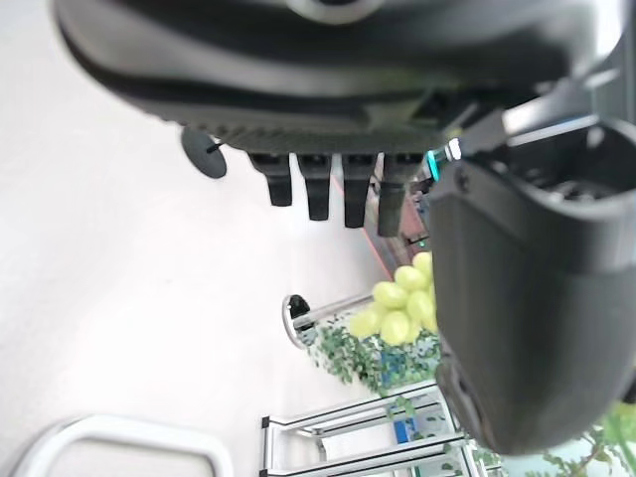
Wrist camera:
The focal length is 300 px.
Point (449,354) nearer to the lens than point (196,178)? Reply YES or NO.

YES

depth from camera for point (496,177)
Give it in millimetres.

About 51 mm

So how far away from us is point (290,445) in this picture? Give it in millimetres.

About 1140 mm

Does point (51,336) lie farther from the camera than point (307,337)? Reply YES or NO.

NO

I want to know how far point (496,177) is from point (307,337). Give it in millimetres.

About 1565 mm

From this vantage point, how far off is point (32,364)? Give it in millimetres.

About 584 mm

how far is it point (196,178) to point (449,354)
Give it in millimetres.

About 1334 mm

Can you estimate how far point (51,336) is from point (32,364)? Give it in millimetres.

About 63 mm

